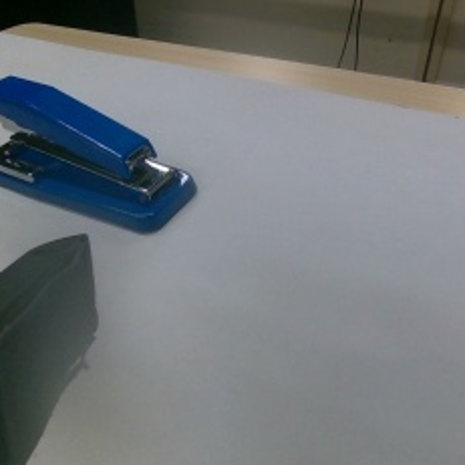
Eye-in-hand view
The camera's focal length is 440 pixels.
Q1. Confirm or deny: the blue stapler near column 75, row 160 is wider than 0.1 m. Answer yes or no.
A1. No

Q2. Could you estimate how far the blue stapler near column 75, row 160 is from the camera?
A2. 250 mm

